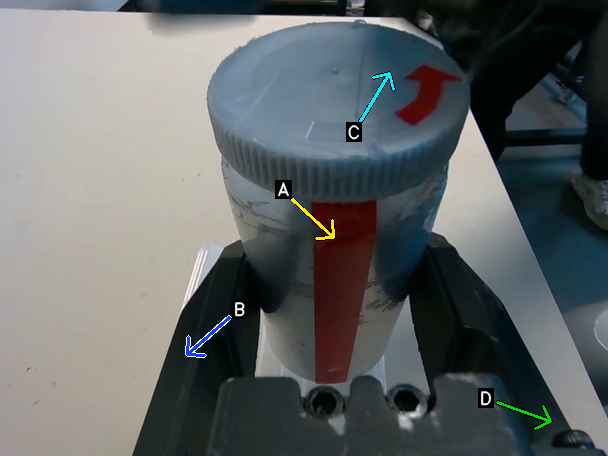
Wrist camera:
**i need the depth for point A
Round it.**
0.08 m

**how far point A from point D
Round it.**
0.05 m

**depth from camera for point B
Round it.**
0.08 m

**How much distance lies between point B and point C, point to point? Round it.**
0.08 m

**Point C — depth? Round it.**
0.08 m

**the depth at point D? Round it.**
0.07 m

